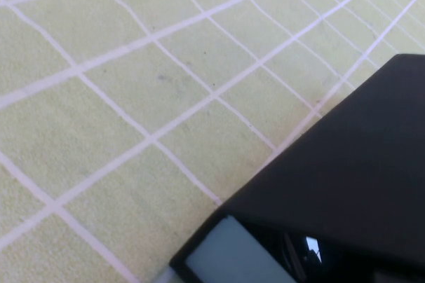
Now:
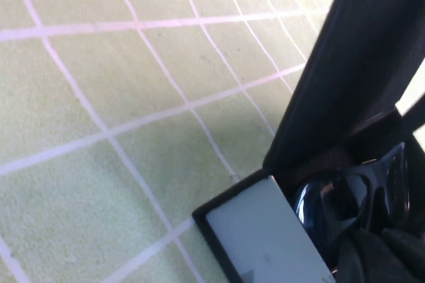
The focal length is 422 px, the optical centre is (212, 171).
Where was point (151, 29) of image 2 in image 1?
[94, 68]
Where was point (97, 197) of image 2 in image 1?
out of view
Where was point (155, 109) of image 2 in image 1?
[109, 158]
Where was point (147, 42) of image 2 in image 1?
[91, 84]
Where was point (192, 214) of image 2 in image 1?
[170, 264]
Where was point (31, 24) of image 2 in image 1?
out of view
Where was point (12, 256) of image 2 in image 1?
out of view
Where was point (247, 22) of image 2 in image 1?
[211, 16]
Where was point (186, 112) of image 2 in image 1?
[148, 148]
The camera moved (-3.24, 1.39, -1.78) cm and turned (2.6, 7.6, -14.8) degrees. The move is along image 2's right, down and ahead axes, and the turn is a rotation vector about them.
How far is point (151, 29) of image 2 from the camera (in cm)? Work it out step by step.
In image 1: (94, 68)
Lens distortion: small
Corrected for the turn = (94, 68) rotated by (-2.6, -7.6, 14.8) degrees = (63, 49)
Shift in x = 63 - 151 = -88 px
Pixels from centre = 63 - 212 = -149 px
Depth = (focal length * move right - pixels from centre * move ahead) / shift = (422 * (-3.24) - (-149) * (-1.78)) / (-88) = (-1367.28 - 265.22) / (-88) = -1632.5 / (-88) = 18.6 cm
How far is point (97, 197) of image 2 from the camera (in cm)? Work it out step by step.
In image 1: out of view, so can't triangulate
Depth by eye ≈ 12.7 cm
